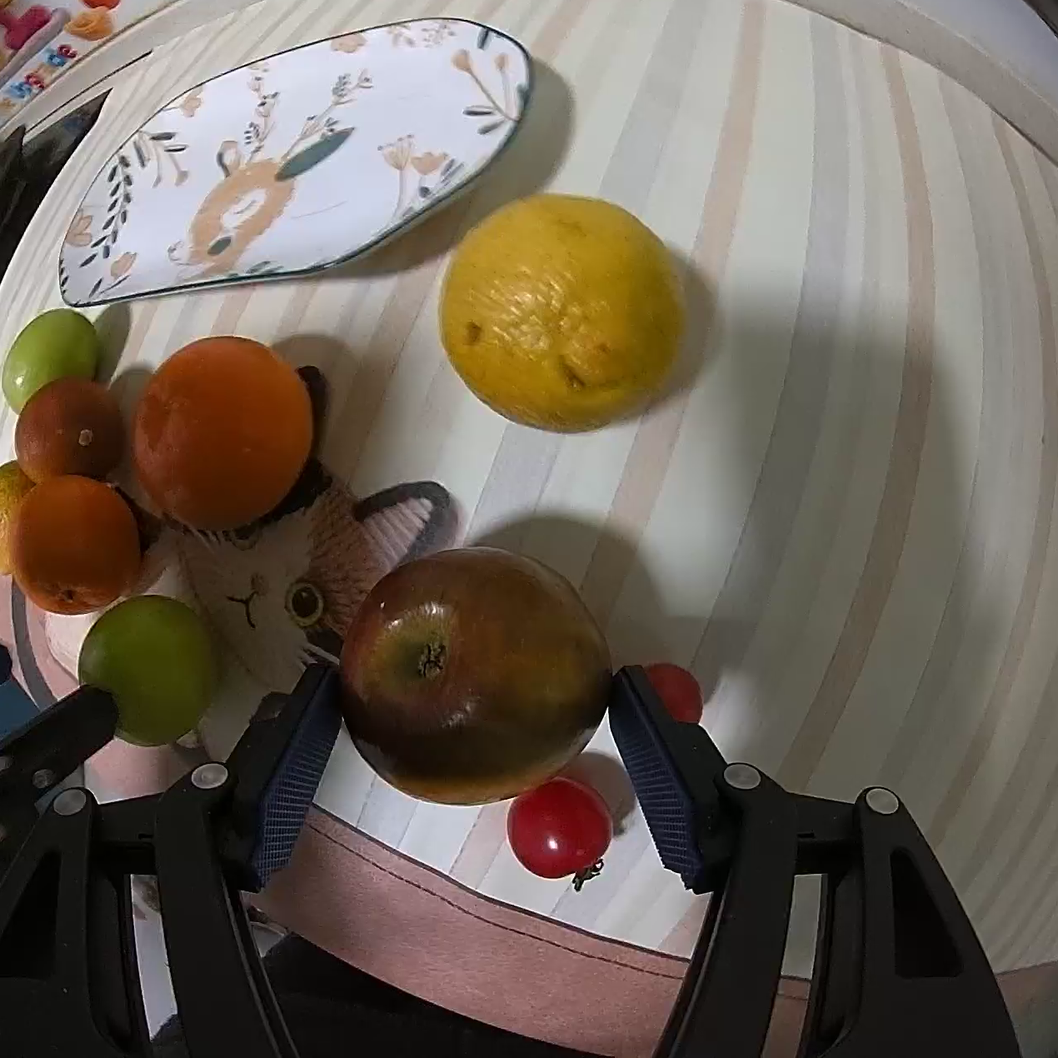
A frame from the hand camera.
Getting the floral plate at 294,161 to the yellow lemon at 562,311 means moving it which way on screen, right or left?
A: right B: left
Answer: A: right
The floral plate at 294,161: which way does the red apple at 475,657 have to move to get there, right or left?
A: left B: right
Answer: A: left
If the gripper fingers can only open to 3 cm, is the red apple at 475,657 narrow enough to fit between them?
A: No B: Yes
Answer: A: No
The yellow lemon at 562,311 is the goal; which way does the floral plate at 294,161 move relative to the camera: farther or closer?
A: farther B: closer
Answer: B: closer
The floral plate at 294,161 is where the red apple at 475,657 needs to go. Does it have to move closer to the camera or farther from the camera?
A: farther B: closer
Answer: A: farther
